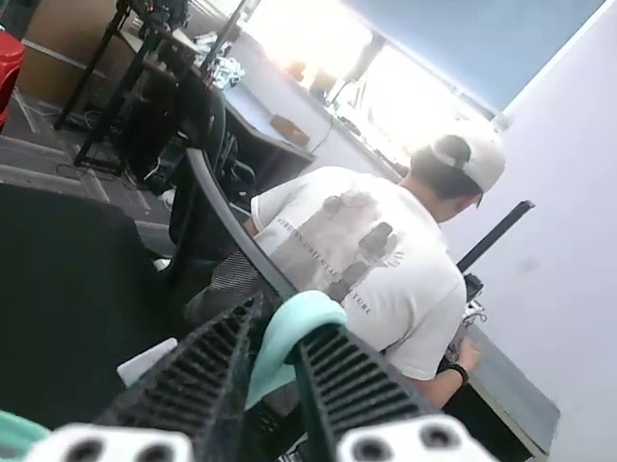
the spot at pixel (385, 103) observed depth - 232.9 cm.
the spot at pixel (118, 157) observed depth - 232.1 cm.
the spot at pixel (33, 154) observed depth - 189.5 cm.
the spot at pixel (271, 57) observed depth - 271.1 cm.
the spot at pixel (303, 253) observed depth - 75.7 cm.
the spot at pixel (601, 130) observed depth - 178.0 cm.
